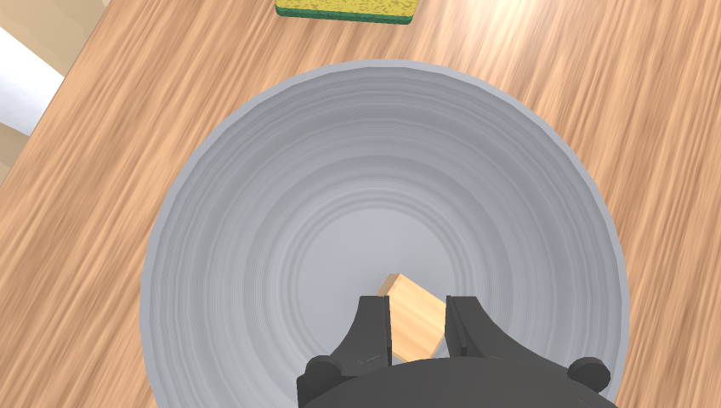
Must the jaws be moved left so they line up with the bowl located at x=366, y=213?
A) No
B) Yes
B) Yes
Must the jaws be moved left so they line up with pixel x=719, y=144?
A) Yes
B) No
B) No
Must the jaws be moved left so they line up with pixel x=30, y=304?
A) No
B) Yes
B) Yes
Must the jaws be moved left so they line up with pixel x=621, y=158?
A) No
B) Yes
A) No
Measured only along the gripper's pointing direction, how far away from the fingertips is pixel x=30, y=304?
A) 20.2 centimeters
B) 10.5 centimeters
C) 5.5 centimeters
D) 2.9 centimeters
C) 5.5 centimeters
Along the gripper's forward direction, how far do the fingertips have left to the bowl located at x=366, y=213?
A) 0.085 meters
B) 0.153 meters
A) 0.085 meters
